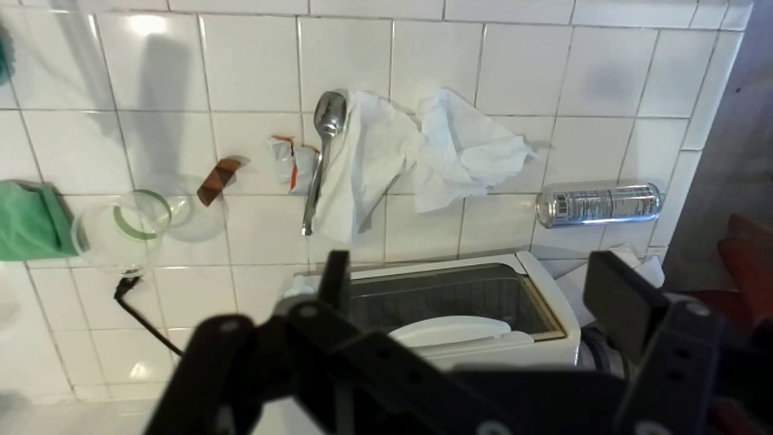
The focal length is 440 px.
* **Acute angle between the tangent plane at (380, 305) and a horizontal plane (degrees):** 45
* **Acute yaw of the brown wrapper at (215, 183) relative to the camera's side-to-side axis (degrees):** 51
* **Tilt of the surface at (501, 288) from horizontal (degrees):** 31
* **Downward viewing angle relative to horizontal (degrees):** 64
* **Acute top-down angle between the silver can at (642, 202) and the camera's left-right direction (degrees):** 1
